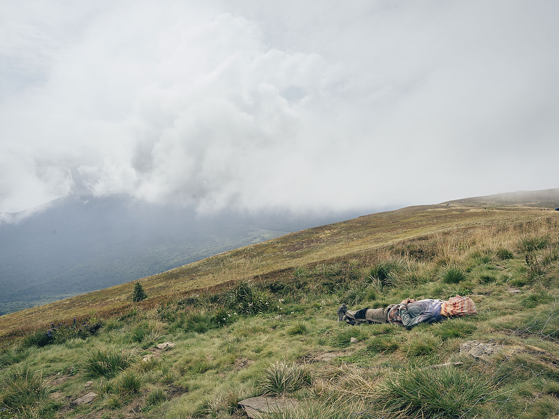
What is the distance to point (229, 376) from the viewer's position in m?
5.09

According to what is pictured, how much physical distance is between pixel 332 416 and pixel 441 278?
7.06 meters

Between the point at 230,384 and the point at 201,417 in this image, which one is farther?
the point at 230,384

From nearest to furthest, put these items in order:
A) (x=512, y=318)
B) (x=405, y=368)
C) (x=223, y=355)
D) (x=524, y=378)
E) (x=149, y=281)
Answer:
(x=524, y=378), (x=405, y=368), (x=512, y=318), (x=223, y=355), (x=149, y=281)

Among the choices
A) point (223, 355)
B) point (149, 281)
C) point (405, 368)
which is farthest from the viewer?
point (149, 281)

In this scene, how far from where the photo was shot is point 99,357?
609 centimetres

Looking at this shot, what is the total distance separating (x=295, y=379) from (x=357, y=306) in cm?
466

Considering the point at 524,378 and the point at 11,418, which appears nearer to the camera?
the point at 524,378

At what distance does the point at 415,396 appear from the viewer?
9.57 feet

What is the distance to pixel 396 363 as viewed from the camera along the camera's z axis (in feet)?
13.2

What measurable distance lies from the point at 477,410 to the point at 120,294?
149 ft

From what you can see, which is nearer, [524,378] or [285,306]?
[524,378]

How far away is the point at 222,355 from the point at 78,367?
381cm

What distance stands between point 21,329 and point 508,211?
223ft

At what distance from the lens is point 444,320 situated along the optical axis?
5.27 m

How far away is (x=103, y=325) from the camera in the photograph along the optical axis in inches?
403

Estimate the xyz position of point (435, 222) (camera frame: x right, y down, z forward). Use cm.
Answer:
(2746, 242, 4506)

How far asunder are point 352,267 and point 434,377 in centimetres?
1056

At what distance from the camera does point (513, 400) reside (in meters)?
2.66

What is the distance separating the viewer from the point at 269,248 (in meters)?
53.7

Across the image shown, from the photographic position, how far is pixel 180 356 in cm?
657

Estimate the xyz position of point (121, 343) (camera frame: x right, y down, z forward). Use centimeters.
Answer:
(-479, 412, 804)

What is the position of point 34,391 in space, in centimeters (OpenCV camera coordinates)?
(-465, 348, 506)
